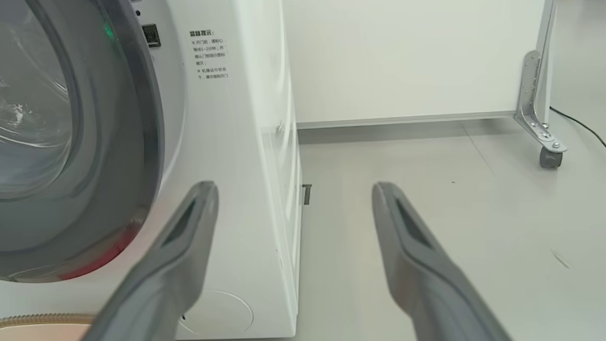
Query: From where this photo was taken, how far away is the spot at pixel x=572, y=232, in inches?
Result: 26.9 in
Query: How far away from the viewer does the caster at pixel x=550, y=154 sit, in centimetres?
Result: 83.8 cm
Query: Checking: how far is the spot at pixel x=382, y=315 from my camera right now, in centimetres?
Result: 57.1 cm
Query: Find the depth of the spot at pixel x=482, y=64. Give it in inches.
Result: 36.0 in
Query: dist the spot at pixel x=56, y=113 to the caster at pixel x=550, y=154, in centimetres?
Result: 87.9 cm
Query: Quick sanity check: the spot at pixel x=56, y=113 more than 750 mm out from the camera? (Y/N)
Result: N
